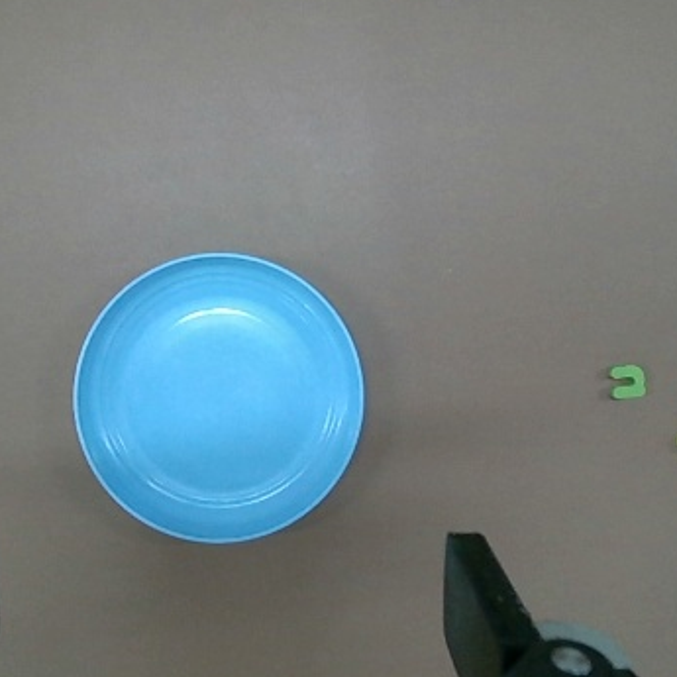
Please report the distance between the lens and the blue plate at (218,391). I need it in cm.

53.9 cm

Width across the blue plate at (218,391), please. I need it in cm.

19.8 cm

